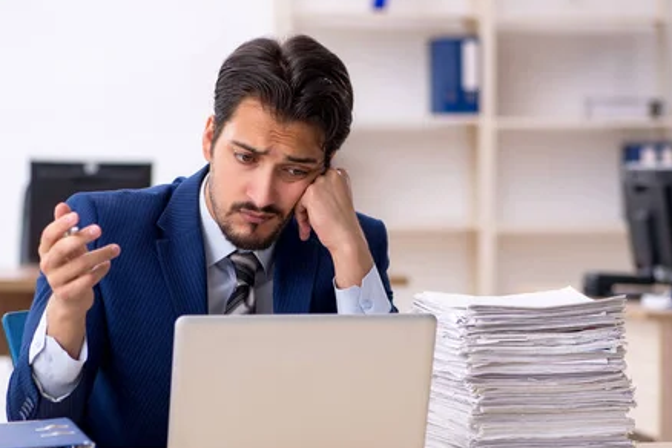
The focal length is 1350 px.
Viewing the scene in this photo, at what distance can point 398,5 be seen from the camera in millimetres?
5961

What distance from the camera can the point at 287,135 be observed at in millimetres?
2024

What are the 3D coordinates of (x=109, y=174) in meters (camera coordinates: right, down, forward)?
(-0.79, -0.17, 4.73)

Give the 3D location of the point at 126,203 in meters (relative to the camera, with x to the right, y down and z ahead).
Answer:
(-0.32, -0.03, 2.08)

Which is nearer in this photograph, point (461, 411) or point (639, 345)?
point (461, 411)

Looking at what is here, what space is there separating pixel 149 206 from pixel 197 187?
0.27ft

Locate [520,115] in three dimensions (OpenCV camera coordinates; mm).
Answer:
(830, -486, 6084)

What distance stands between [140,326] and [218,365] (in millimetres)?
490

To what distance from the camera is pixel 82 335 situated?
1.79m

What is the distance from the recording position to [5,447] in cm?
143

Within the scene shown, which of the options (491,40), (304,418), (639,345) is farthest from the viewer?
(491,40)

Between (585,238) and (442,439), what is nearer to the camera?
(442,439)

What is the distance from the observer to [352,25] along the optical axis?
5886 mm

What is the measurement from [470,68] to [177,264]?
151 inches

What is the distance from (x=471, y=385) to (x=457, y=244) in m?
4.35

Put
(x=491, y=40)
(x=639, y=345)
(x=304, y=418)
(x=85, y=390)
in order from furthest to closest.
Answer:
1. (x=491, y=40)
2. (x=639, y=345)
3. (x=85, y=390)
4. (x=304, y=418)

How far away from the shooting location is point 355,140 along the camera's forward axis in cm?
596

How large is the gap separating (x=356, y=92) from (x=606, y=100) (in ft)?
3.57

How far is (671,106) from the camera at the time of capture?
609cm

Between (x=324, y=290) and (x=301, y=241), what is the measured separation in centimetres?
9

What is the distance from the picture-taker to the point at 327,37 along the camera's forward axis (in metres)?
5.89

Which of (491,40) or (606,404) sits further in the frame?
(491,40)

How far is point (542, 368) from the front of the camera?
69.7 inches
